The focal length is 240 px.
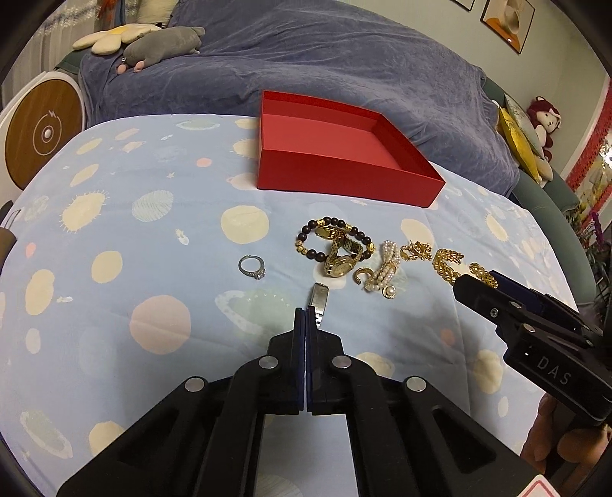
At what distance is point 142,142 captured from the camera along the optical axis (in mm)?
260

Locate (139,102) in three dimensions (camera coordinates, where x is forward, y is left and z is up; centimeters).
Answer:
(59.4, 65.2, 60.0)

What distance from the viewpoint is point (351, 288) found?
0.640 ft

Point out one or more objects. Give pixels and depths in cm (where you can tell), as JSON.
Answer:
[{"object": "open red box", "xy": [336, 168], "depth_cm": 23.4}, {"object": "gold watch", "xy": [340, 260], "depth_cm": 18.7}, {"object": "gold leaf bangle", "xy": [450, 263]}, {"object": "dark bead bracelet", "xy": [303, 237]}, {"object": "silver ring", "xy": [252, 267]}, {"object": "blue-grey cover", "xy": [306, 69], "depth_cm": 74.2}]

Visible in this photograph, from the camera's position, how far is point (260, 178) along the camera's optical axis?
23.3 cm

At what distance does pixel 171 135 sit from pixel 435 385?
1.456 feet

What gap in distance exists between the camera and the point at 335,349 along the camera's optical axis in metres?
0.087

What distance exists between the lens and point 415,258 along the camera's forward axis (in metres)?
0.235

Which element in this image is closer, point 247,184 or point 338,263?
point 338,263

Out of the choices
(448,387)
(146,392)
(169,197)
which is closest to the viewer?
(146,392)

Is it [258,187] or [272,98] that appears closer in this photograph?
[258,187]

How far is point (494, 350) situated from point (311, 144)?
0.370m

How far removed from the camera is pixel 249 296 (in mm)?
169

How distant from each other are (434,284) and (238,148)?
0.291 m

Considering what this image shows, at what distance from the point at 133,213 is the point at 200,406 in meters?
0.211

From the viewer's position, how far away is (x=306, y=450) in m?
0.111

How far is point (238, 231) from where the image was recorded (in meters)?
0.202

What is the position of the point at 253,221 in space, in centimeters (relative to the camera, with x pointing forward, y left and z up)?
(21.3, 4.9, 3.2)
